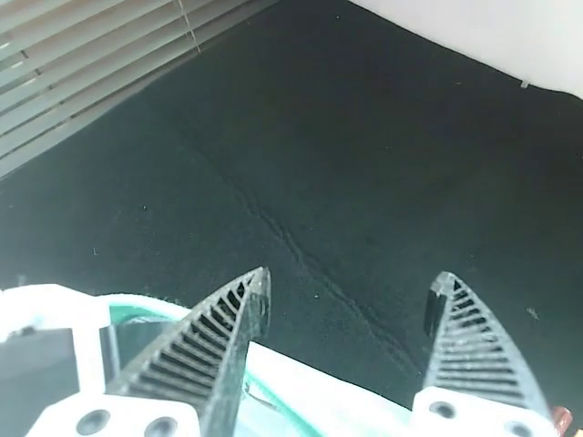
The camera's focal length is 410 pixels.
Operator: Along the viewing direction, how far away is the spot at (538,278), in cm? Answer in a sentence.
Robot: Relative to the camera, the spot at (538,278) sits at a depth of 32.9 centimeters.
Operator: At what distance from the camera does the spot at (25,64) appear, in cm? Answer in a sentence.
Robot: Measured from the camera, the spot at (25,64) is 54.5 centimeters away.
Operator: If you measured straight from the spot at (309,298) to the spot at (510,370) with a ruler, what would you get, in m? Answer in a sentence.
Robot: From the spot at (309,298) to the spot at (510,370) it is 0.269 meters.
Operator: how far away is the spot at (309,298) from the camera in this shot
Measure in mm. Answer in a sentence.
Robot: The camera is separated from the spot at (309,298) by 350 millimeters.
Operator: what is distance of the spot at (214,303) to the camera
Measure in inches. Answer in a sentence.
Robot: Measured from the camera, the spot at (214,303) is 4.5 inches away.
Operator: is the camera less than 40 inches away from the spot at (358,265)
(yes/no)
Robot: Yes
